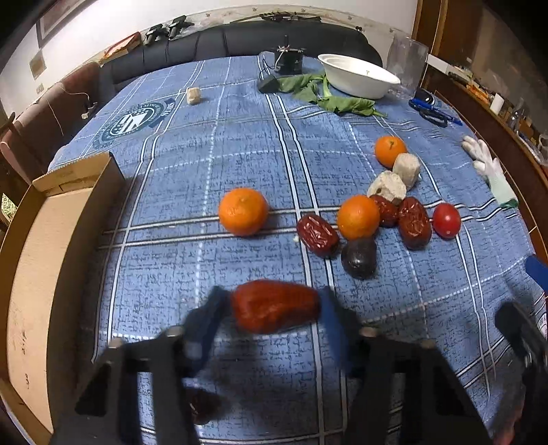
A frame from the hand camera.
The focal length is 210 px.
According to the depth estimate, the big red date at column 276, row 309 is 10 centimeters from the camera.
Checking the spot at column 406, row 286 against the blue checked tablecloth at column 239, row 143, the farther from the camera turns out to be the blue checked tablecloth at column 239, row 143.
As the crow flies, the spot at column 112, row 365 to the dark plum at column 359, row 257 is 13 centimeters.
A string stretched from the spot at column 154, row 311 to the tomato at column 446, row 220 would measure 23 centimeters.
